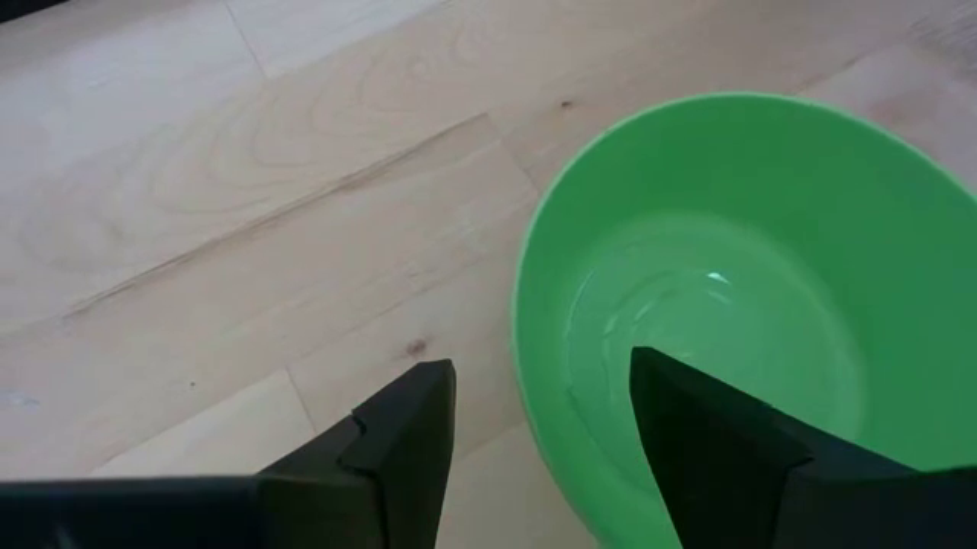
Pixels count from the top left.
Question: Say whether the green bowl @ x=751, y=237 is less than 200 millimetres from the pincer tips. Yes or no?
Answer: yes

